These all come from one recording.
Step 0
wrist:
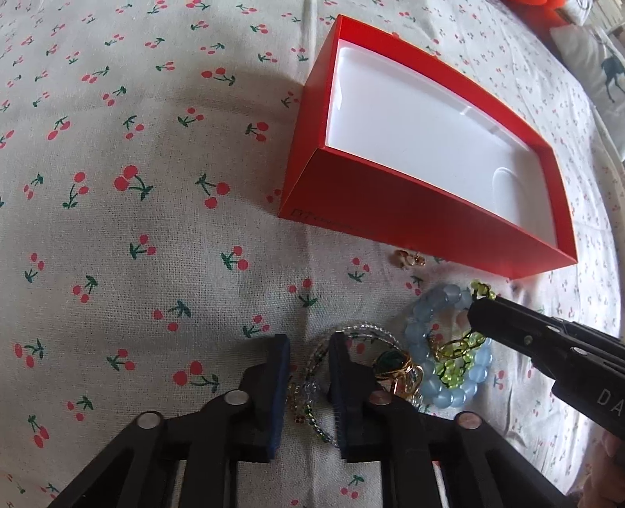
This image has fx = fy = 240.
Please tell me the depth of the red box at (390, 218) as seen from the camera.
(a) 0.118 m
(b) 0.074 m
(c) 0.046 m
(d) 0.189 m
(a)
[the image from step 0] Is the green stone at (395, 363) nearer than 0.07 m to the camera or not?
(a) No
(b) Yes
(a)
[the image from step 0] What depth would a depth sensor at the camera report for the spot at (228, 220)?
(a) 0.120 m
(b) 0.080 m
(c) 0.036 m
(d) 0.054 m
(a)
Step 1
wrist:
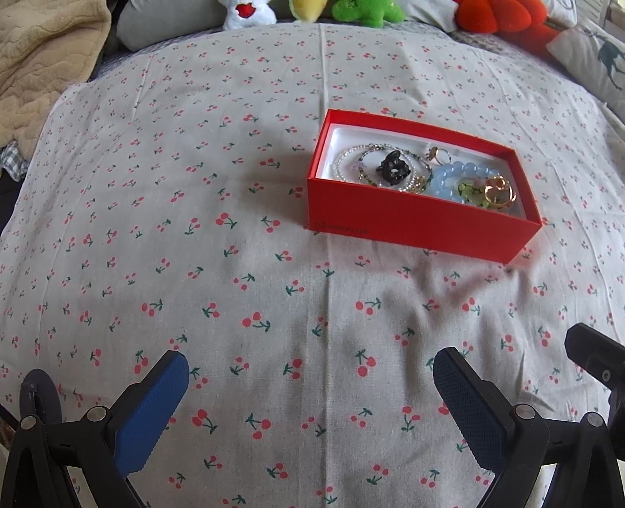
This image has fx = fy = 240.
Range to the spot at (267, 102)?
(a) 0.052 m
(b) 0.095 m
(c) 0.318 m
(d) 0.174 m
(c)
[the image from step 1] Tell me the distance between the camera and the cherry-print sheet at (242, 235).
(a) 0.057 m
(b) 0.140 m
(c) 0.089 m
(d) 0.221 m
(d)
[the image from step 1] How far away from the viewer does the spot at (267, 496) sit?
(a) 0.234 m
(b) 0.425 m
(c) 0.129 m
(c)
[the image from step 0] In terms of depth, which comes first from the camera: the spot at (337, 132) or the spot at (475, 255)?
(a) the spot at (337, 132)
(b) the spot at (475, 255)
(a)
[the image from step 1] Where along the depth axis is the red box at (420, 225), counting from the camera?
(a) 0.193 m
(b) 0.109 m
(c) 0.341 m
(a)
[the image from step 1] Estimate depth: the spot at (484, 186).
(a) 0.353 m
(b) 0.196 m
(b)
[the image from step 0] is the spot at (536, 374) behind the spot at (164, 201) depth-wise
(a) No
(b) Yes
(b)
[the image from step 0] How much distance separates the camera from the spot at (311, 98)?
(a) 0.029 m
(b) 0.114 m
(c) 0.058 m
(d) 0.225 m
(b)
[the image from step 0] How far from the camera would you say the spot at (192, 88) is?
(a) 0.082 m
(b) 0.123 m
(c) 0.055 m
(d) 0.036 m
(b)
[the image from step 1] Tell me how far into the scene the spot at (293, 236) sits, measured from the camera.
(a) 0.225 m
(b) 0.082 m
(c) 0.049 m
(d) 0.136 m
(a)
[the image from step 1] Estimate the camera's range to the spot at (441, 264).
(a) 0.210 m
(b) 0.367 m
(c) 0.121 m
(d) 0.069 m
(a)
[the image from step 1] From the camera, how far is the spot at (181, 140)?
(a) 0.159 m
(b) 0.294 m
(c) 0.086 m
(b)
